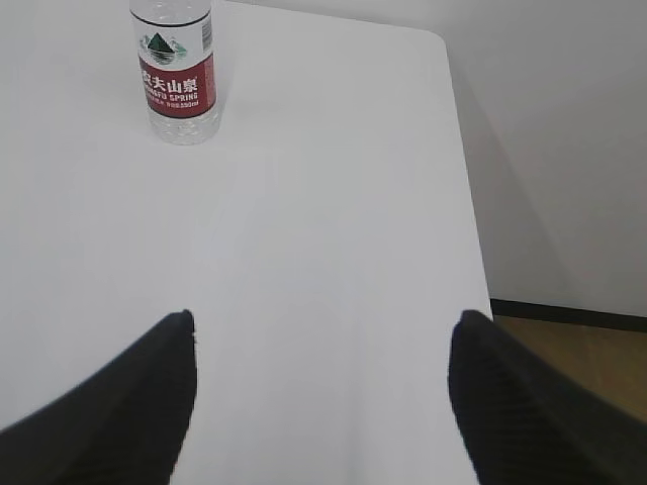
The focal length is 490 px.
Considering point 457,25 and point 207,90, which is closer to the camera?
point 207,90

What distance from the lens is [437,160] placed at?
1.664ft

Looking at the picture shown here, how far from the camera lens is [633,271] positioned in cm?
110.3

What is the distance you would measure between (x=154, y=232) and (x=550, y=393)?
373mm

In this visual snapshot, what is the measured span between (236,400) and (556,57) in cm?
62.0

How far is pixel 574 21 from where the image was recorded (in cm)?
64.0

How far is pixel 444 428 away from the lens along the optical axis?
33.9 centimetres

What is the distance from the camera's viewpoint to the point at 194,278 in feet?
1.27

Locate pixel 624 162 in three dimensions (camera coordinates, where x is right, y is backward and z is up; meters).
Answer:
(0.495, -0.830, 0.103)

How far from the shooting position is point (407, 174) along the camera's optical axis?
0.49 meters

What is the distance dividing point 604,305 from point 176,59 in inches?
48.34

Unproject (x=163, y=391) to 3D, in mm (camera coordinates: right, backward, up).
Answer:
(-30, -92, -31)

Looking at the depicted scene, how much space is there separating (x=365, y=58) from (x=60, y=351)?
454mm

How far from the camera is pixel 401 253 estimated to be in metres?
0.43

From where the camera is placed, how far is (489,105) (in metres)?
0.76

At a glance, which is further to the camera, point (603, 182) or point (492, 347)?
point (603, 182)

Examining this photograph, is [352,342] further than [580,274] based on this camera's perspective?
No
